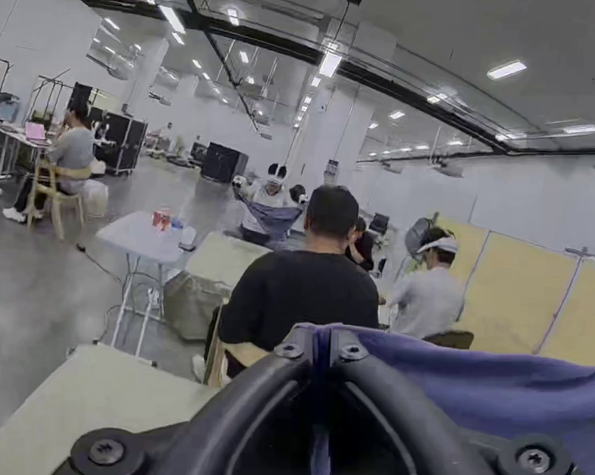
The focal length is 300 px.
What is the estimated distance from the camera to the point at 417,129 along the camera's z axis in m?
6.488

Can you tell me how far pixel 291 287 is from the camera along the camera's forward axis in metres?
0.937

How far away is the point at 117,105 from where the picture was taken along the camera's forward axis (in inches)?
228.64

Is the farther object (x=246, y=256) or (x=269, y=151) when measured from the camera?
(x=269, y=151)

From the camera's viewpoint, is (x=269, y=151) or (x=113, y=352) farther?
(x=269, y=151)

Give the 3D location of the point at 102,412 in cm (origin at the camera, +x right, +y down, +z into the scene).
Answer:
(-57.0, 52.3, 67.9)

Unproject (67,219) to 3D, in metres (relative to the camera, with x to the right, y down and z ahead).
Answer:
(-2.642, -0.118, 2.834)

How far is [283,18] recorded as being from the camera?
5188 millimetres

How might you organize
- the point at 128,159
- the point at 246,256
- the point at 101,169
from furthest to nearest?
the point at 128,159 → the point at 101,169 → the point at 246,256

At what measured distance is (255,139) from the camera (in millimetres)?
6893

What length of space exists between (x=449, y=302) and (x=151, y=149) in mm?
7395

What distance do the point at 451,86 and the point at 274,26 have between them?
4.312 meters

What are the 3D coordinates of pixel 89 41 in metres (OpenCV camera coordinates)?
(-4.309, -3.687, 4.242)

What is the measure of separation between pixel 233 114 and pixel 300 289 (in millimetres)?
6750

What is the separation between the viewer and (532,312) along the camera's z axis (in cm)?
162.2

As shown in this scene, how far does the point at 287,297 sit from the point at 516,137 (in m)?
8.079

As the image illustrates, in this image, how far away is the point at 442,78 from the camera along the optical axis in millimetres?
5826

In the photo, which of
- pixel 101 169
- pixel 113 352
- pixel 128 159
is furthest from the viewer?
pixel 128 159

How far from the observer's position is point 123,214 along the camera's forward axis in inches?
152.36

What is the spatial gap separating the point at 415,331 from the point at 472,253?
1421 mm

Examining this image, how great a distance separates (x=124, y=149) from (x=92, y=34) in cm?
257.9

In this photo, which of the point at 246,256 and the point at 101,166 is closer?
the point at 246,256

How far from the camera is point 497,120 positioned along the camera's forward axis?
603.1 cm
